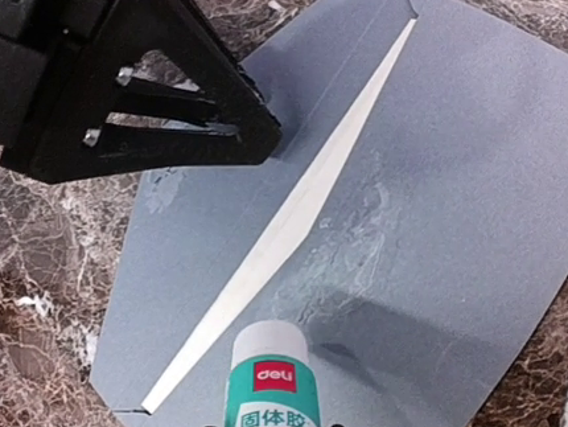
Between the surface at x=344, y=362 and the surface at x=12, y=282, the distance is eighteen centimetres.
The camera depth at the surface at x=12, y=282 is twenty-one centimetres.
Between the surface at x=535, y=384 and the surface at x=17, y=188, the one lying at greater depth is the surface at x=17, y=188.
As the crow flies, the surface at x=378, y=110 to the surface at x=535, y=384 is eleven centimetres.
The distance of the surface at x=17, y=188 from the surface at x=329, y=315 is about nineteen centimetres.
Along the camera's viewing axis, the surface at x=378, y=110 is sixteen centimetres out.
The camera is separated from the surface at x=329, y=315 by fifteen centimetres.
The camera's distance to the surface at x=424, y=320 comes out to fourteen centimetres.
